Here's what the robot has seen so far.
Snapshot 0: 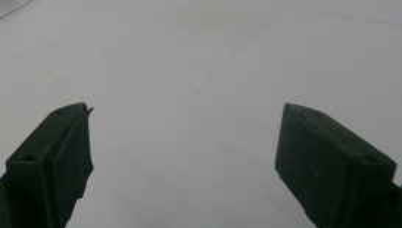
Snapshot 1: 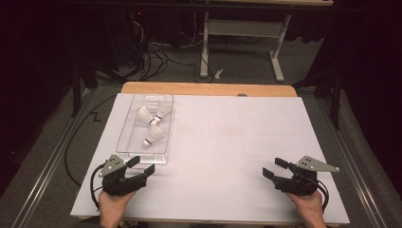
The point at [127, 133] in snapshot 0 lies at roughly 0.200 m from the camera.
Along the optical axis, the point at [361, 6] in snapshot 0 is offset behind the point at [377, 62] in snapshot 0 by 0.048 m.
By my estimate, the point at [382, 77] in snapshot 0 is 0.215 m from the camera.
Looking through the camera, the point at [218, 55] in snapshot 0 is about 0.247 m away.
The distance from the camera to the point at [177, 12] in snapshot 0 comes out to 0.300 m.
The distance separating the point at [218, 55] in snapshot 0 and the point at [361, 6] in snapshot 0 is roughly 0.123 m.
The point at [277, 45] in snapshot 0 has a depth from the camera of 0.248 m.
